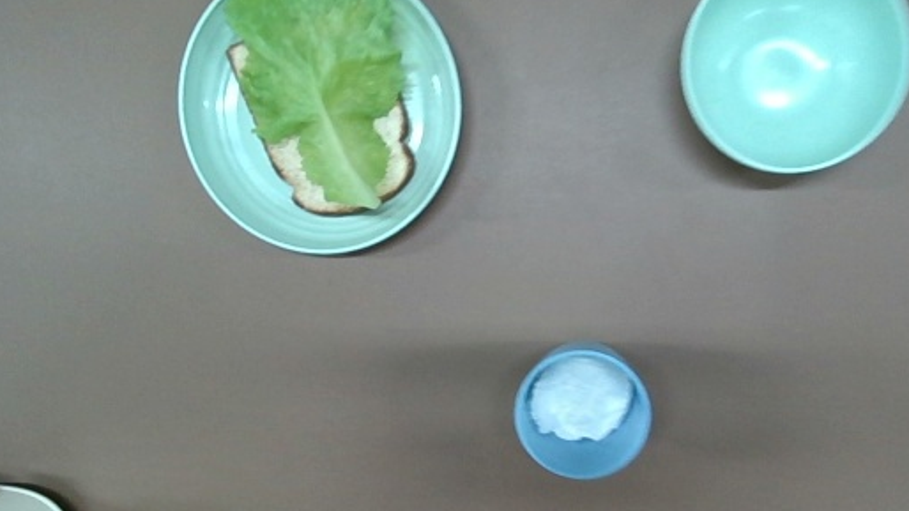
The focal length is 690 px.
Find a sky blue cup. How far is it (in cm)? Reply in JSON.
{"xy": [580, 460], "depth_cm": 43.9}
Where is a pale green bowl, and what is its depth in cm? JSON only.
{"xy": [800, 39], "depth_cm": 44.4}
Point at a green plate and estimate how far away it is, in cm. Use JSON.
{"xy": [234, 168], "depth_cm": 49.1}
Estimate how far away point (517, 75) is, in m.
0.477
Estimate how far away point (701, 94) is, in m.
0.440
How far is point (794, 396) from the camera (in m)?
0.494
